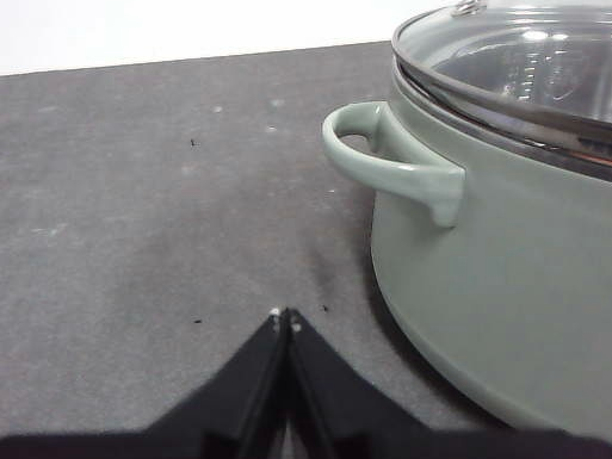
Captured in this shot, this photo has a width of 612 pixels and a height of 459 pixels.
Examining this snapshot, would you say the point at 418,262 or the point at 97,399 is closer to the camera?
the point at 418,262

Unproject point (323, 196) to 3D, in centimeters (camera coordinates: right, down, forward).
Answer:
(1.4, -2.6, 41.7)

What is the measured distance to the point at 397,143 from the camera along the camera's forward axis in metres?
0.22

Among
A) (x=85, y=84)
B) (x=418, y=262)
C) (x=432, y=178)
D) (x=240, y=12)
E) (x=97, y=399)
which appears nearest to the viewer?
(x=432, y=178)

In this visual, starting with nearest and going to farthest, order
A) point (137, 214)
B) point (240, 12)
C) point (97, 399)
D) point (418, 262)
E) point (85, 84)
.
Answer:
point (418, 262)
point (97, 399)
point (137, 214)
point (85, 84)
point (240, 12)

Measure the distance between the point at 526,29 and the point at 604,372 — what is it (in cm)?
21.2

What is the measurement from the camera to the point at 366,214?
0.39 m

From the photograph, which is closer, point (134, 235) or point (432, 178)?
point (432, 178)

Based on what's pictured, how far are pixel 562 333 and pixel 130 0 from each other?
26.55 inches

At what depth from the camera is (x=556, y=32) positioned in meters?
0.32

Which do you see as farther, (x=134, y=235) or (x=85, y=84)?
(x=85, y=84)

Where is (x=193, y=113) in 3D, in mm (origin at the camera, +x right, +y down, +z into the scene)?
(-119, -123, 567)

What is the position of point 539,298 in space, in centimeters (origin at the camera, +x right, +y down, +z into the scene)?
(7.9, 2.3, 18.9)

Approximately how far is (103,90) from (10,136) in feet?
0.46

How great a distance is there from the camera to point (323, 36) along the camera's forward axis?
754 mm

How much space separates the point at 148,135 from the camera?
20.71 inches

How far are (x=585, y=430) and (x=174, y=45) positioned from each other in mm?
677

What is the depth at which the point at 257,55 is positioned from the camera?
2.404 feet

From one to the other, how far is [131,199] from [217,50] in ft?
1.28

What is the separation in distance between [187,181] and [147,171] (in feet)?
0.15

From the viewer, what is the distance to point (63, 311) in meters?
0.31

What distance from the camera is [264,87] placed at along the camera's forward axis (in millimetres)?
626

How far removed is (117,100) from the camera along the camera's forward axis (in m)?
0.61
